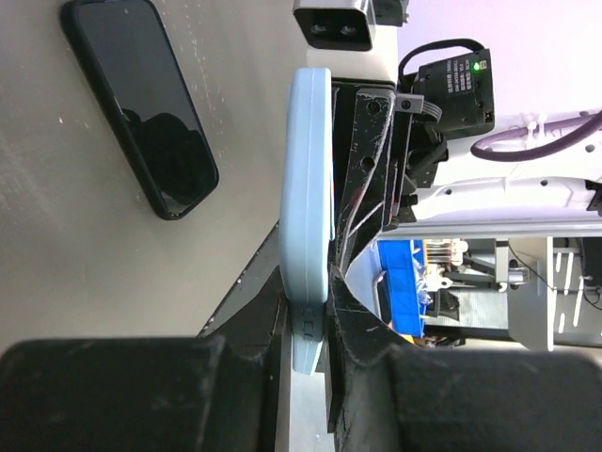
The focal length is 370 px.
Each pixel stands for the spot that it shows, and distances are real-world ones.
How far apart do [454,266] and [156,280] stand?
1436mm

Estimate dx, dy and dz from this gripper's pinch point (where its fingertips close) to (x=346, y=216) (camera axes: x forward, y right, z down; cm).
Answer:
(7.4, 2.4, -2.6)

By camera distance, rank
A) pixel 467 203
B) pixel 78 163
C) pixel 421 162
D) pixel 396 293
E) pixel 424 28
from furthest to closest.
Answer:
pixel 396 293, pixel 424 28, pixel 467 203, pixel 421 162, pixel 78 163

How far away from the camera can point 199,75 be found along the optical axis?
1.066 ft

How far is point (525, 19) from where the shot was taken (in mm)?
603

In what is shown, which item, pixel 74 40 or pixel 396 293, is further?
pixel 396 293

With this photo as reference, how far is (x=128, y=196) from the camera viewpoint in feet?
0.82

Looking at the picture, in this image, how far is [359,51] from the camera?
21.5 centimetres

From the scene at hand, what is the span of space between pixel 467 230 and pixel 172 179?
72.4 centimetres

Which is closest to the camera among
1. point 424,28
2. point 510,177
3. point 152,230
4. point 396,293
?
point 152,230

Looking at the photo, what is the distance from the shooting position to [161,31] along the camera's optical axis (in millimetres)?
267

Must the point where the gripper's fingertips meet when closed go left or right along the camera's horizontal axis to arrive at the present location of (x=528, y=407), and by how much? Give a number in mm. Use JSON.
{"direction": "right", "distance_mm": 17}

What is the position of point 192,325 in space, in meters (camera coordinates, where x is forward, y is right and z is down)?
(0.306, -0.095, 0.082)

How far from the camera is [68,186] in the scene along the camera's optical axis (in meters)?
0.21

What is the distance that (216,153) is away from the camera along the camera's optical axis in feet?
1.13

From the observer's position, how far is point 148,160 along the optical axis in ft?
0.84

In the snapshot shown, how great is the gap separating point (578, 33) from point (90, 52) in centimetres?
71.1

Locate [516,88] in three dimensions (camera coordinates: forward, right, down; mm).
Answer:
(650, 377, -247)

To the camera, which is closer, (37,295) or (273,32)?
(37,295)

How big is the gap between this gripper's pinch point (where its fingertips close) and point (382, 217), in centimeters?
12.2

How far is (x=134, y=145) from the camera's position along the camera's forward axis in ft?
0.80

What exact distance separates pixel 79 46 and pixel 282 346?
0.743 ft

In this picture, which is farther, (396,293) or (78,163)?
(396,293)

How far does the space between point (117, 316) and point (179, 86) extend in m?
0.18

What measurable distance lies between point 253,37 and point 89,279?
12.61 inches

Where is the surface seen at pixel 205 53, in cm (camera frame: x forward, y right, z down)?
(33.3, -9.2, -15.8)

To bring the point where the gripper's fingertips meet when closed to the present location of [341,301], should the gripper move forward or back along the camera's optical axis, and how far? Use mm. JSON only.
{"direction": "back", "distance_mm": 47}
